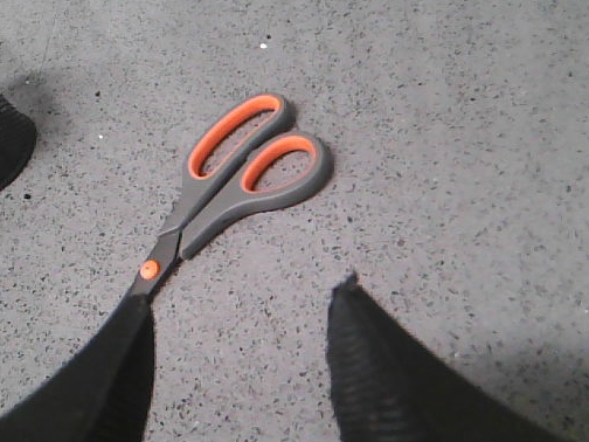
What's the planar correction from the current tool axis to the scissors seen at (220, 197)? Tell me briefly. Shift 10 millimetres to the left and 44 millimetres down.
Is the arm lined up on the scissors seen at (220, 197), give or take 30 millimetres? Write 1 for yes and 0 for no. 0
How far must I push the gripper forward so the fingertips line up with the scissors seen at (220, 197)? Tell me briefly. I'd say 177 millimetres.
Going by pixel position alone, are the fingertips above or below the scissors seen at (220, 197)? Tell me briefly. The fingertips appear below the scissors seen at (220, 197) in the image.
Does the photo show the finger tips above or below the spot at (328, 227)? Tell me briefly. In the photo, the finger tips are below the spot at (328, 227).
